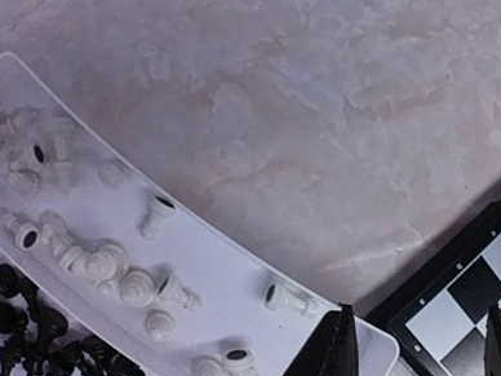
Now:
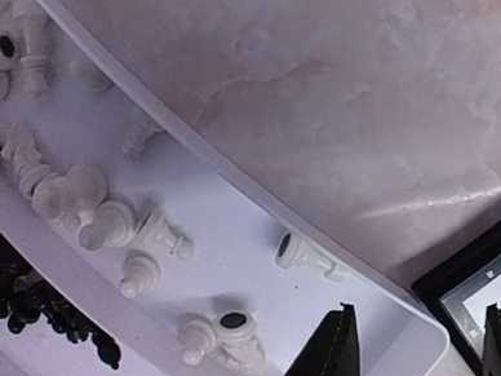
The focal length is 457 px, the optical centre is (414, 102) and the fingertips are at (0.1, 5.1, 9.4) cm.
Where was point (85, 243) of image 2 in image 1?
[117, 305]
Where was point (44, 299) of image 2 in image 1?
[79, 355]
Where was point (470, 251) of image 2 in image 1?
[405, 287]
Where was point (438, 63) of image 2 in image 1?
[365, 156]
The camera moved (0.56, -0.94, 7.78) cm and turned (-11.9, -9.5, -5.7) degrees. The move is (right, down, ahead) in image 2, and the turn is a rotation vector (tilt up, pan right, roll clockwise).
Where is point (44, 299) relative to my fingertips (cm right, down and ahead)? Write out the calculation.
Match in image 1: (79, 355)
Lens distortion: significant, but it mostly cancels in the depth
Corrected for the turn = (79, 355) rotated by (11.9, 9.5, 5.7) degrees = (188, 201)
Parallax in x = 188 - 44 = 144 px
Pixels from centre = 188 - 414 = -226 px
Depth = (focal length × move right - pixels from centre × move ahead) / parallax = (457 × 0.56 - (-226) × 7.78) / 144 = (255.92 - (-1758.28)) / 144 = 2014.2 / 144 = 14.0 cm
Right of the camera ≈ -16.2 cm
Down from the camera ≈ 8.6 cm
Offset = (right, down, depth) - fingertips = (-16.2, 8.6, 14.0) - (0.1, 5.1, 9.4) = (-16.3, 3.5, 4.6) cm
Between the fingers? no
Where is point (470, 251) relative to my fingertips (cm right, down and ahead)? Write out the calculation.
Match in image 1: (405, 287)
Lens distortion: too large to triangulate
Depth by eye ≈ 18.8 cm
Right of the camera ≈ 2.4 cm
Down from the camera ≈ 6.4 cm
Offset = (right, down, depth) - fingertips = (2.4, 6.4, 18.8) - (0.1, 5.1, 9.4) = (2.3, 1.3, 9.4) cm
Between the fingers? no
